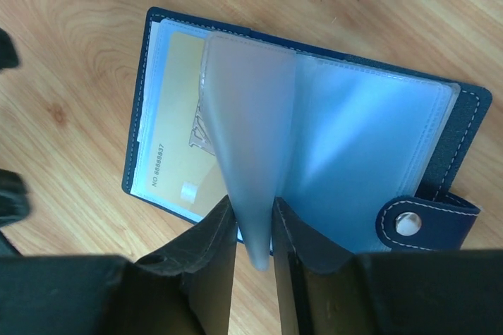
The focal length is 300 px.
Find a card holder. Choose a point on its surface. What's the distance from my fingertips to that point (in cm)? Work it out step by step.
Where the fingertips would meet: pixel (245, 204), depth ≈ 14.9 cm
Card holder: pixel (394, 160), depth ≈ 11.9 cm
Forward = object depth − fingertip depth = 11.9 − 14.9 = -3.0 cm
Right of the fingertips ≈ 6.0 cm
Down from the fingertips ≈ -2.1 cm
Straight-line distance = √(forward² + right² + down²) = √((-3.0)² + 6.0² + (-2.1)²) = 7.0 cm
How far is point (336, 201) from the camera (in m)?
0.129
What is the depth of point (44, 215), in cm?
21.1
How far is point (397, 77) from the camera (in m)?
0.115
